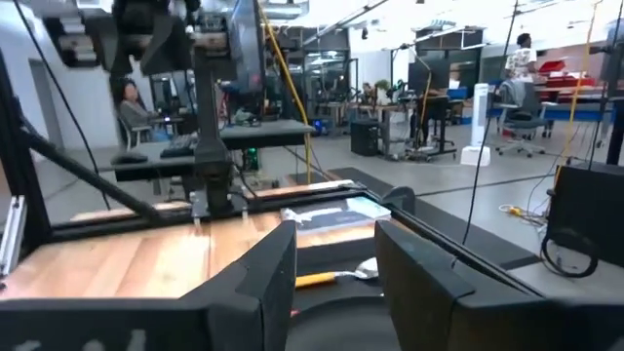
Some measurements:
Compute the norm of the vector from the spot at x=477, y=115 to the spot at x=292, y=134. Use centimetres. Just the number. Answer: 407.7
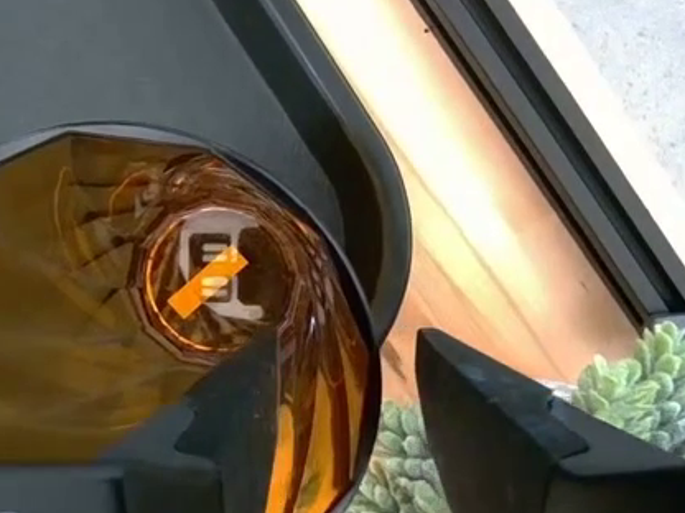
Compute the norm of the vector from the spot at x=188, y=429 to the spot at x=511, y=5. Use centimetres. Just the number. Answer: 18.6
